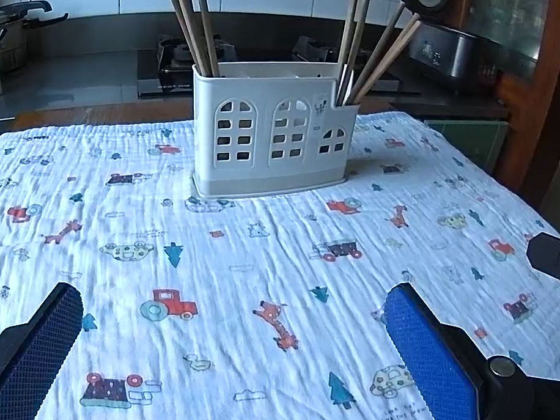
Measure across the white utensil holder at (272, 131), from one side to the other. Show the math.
Actual size: about 15.6 cm
Opposite edges: (275, 62), (276, 193)
Size in pixels = sqrt((276 - 275)^2 + (193 - 62)^2) = 131 px
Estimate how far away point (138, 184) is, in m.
0.451
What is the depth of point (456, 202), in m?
0.445
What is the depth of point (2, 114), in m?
0.668
